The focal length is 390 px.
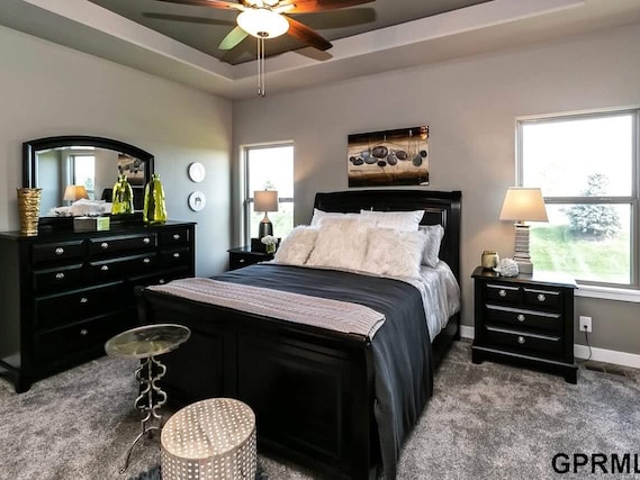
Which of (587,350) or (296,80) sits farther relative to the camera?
(296,80)

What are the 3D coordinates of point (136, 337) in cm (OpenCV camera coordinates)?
(-94, 50, 196)

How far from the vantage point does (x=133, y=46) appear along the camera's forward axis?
3331mm

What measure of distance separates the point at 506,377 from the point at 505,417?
1.99 ft

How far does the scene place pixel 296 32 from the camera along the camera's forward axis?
2.37m

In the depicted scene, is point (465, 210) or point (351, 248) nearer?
point (351, 248)

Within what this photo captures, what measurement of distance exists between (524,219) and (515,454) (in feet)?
5.74

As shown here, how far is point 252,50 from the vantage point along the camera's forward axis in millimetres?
3878

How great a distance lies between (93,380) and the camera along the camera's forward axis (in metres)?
2.81

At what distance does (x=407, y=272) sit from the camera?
2776 mm

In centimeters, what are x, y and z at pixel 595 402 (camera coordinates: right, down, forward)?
(177, 105, 251)

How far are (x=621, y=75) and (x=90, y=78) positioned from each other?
14.6 ft

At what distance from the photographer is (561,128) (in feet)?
11.0

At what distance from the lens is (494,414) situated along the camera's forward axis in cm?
237

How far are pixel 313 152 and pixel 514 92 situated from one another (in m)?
2.09

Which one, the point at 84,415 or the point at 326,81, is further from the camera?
the point at 326,81

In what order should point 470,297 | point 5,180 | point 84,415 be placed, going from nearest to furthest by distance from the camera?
1. point 84,415
2. point 5,180
3. point 470,297

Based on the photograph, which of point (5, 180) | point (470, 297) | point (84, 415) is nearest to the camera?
point (84, 415)

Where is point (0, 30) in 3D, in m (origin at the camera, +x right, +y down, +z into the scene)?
(-2.42, -1.58, 2.88)

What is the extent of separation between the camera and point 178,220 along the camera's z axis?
4376mm

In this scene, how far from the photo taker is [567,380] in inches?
110

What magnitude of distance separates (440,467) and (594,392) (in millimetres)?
1469

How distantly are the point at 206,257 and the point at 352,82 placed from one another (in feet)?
8.84
